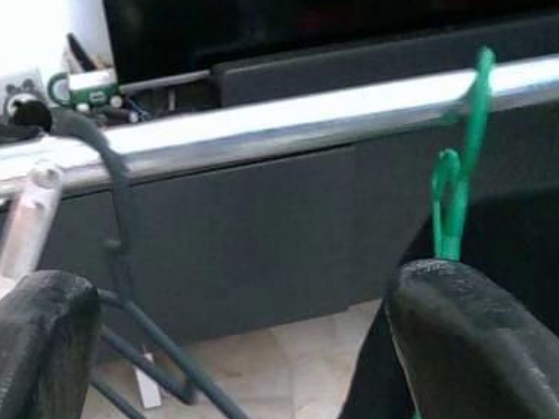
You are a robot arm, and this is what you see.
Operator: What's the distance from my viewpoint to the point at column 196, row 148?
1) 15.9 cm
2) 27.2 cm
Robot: 2)
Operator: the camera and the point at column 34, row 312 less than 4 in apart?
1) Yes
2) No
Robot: 1)
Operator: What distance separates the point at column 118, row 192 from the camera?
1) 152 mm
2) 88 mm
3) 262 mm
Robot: 3)
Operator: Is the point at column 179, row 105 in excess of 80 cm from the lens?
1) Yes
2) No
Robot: 1)
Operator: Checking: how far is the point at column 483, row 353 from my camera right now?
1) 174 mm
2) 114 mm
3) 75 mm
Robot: 3)
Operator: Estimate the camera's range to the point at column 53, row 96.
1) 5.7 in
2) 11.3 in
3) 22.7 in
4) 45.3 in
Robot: 4)
